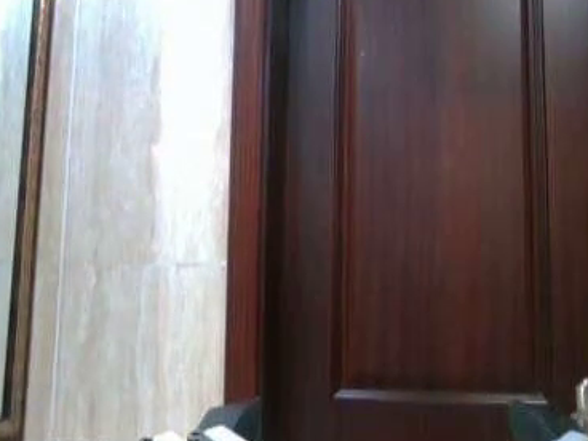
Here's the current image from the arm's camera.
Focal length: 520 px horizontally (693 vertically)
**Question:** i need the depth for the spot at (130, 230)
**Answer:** 114.8 centimetres

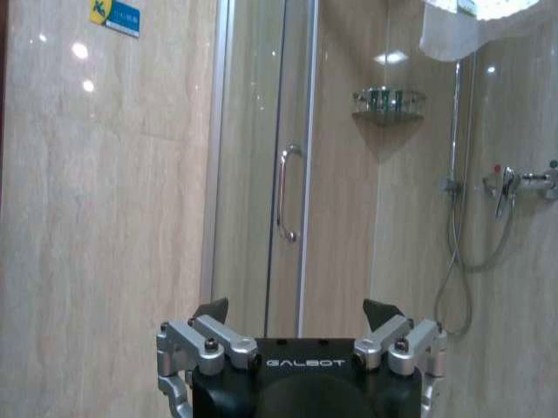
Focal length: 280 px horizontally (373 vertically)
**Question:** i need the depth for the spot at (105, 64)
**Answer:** 78.2 centimetres

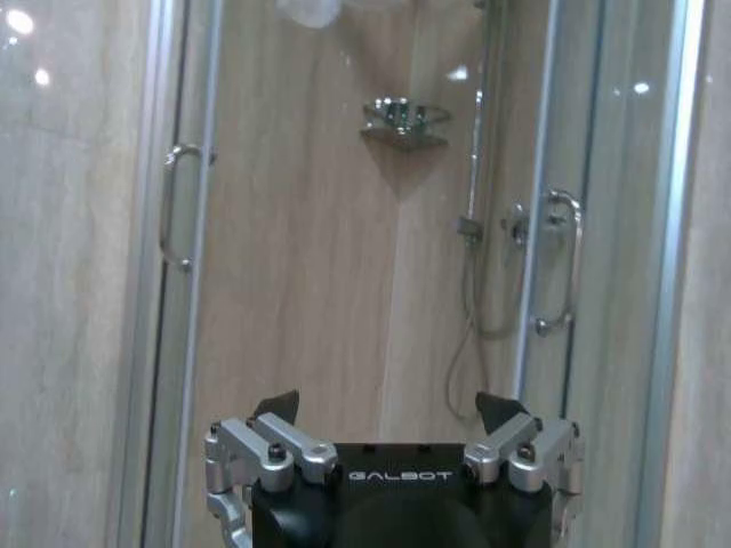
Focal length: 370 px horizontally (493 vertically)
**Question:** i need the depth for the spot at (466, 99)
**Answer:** 120.6 centimetres

